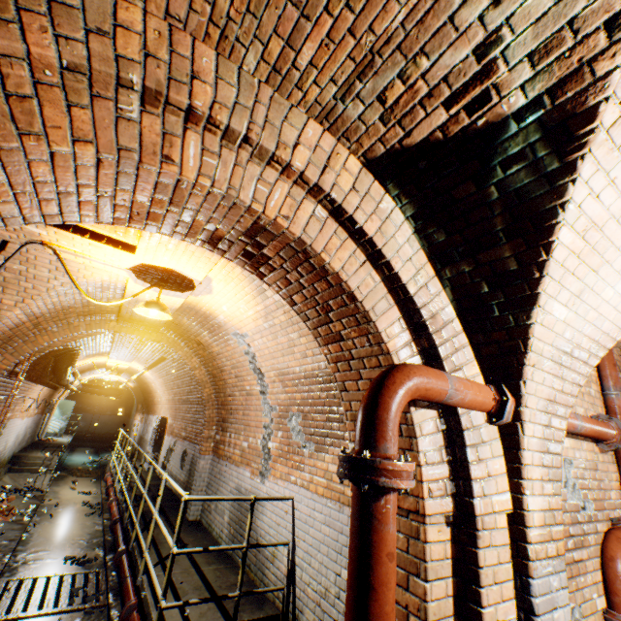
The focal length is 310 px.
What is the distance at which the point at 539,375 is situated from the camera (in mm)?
2195

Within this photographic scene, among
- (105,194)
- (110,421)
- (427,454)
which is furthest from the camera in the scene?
(110,421)

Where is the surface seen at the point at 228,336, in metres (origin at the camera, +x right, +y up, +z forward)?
(-1.46, -0.46, 5.53)

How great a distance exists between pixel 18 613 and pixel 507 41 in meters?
8.43

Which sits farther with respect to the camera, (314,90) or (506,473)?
(506,473)

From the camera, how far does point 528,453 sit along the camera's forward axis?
2.13 metres

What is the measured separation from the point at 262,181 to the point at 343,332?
116 cm

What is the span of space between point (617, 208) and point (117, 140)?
107 inches

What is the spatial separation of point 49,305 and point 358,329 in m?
5.24

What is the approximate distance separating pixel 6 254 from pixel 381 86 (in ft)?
15.9

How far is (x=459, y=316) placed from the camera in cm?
230

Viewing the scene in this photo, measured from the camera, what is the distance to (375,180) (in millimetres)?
2125

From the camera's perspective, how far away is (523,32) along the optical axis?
1.39m

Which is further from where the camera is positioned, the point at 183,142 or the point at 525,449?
the point at 525,449

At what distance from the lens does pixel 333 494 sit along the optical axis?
11.7ft

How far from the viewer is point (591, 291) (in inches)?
85.2

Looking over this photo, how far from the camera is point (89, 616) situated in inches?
190

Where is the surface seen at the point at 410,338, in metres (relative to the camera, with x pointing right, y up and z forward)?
(0.70, -0.19, 2.17)

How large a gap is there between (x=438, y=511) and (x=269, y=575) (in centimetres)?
346

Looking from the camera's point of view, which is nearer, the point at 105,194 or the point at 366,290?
the point at 105,194

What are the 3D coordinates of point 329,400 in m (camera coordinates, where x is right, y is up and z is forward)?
(0.23, -1.11, 3.85)

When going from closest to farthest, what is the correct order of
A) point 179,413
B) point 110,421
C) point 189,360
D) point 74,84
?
point 74,84 < point 189,360 < point 179,413 < point 110,421

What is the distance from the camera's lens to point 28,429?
1271cm
